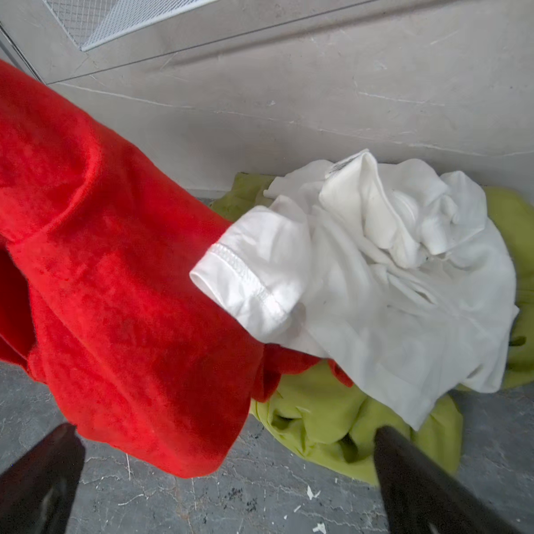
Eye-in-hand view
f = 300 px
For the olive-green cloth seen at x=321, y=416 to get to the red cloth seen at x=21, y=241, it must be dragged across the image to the left.
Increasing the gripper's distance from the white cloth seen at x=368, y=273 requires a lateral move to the left.
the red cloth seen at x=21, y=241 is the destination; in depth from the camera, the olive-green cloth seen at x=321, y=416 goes closer
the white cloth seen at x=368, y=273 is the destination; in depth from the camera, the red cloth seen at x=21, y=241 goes farther
